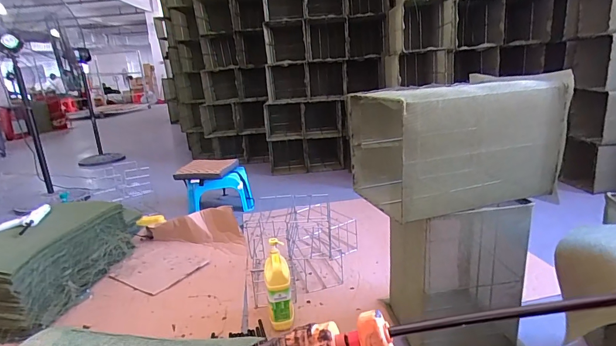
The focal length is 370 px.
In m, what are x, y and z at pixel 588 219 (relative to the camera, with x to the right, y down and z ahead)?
(1.408, 0.235, 1.857)

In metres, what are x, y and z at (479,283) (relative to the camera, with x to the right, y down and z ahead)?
(0.426, 0.275, 0.917)

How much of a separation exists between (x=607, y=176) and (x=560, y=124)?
4.804ft

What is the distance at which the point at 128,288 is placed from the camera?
4.494 ft

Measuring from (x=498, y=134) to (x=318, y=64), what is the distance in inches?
72.79

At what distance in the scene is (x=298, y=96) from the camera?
269.4 centimetres

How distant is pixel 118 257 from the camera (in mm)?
1528

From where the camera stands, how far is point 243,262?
4.996ft

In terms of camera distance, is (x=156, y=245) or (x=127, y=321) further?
(x=156, y=245)

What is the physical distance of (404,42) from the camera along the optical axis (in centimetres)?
217.1

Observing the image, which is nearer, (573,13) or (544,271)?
(544,271)

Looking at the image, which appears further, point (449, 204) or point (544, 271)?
point (544, 271)

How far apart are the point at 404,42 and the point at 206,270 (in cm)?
165.4

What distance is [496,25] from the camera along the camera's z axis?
7.188ft

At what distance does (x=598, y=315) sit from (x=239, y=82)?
2.671 meters

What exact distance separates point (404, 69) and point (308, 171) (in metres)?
1.004

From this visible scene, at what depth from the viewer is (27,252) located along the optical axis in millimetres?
1212

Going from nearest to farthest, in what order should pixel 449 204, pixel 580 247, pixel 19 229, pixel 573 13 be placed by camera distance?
pixel 580 247, pixel 449 204, pixel 19 229, pixel 573 13

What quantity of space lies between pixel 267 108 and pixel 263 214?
948 millimetres

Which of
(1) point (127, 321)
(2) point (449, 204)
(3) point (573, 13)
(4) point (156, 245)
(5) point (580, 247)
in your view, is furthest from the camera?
(3) point (573, 13)

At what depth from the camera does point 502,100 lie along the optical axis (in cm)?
79.9

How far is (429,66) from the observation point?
86.41 inches

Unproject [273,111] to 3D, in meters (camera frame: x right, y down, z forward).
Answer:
(-0.251, -0.443, 2.670)
